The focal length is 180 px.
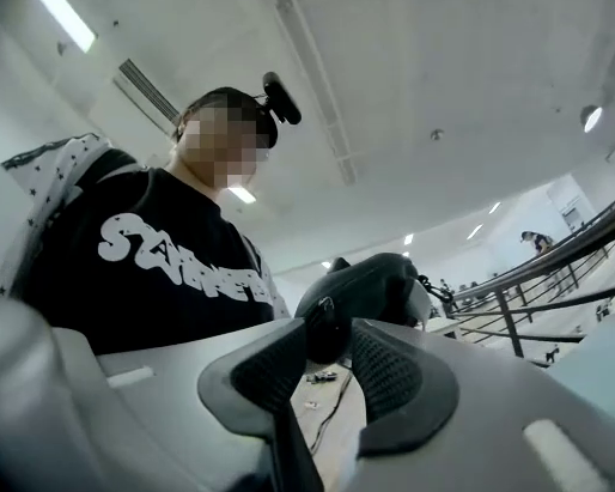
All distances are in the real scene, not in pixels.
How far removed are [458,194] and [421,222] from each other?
0.879 metres

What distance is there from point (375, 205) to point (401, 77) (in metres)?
2.112

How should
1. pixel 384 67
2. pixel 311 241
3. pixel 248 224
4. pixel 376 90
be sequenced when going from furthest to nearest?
pixel 248 224 > pixel 311 241 > pixel 376 90 > pixel 384 67

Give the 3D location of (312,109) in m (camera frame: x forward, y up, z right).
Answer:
(2.023, 1.799, 0.031)

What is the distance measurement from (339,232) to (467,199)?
2422mm

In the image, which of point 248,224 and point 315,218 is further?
point 248,224

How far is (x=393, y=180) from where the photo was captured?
299.6cm

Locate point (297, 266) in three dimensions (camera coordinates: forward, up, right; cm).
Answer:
(354.7, -39.8, -20.0)

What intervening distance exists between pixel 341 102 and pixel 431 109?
5.022 ft

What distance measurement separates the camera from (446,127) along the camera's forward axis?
7.407 ft

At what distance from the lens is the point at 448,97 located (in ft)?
5.879

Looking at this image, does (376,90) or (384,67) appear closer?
(384,67)

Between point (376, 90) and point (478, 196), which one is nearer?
point (376, 90)

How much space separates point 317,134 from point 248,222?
2.482m

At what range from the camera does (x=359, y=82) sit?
1.772 meters

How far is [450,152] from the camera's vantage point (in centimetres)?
251.3

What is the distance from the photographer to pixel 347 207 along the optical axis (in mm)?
3312

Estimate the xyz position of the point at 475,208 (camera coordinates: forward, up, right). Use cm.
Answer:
(226.3, 58.2, 282.3)

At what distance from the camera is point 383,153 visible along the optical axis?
2.848 m

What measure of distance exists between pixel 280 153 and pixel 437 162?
2835mm

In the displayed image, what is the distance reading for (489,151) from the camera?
7.019 ft

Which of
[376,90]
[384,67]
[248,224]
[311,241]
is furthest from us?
[248,224]

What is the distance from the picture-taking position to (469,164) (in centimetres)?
234.3
